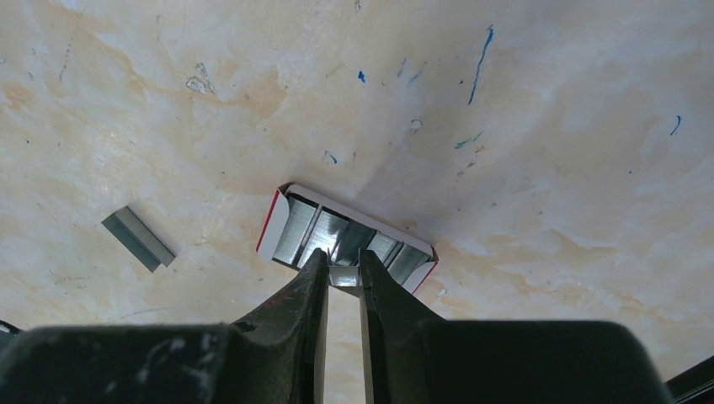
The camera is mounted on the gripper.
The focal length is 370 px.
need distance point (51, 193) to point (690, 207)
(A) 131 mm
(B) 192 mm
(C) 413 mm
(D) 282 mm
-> D
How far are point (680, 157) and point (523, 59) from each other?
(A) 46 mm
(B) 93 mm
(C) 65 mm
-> C
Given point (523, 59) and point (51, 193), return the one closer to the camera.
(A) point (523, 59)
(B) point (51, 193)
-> A
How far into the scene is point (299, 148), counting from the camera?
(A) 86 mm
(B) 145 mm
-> B
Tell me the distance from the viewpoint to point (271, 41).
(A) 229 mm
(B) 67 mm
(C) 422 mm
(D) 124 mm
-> D
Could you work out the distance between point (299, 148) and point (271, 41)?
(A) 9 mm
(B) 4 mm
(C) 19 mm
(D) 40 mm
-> D
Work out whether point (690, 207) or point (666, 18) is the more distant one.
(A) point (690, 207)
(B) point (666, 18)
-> A
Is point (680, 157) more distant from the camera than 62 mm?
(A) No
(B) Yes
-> B
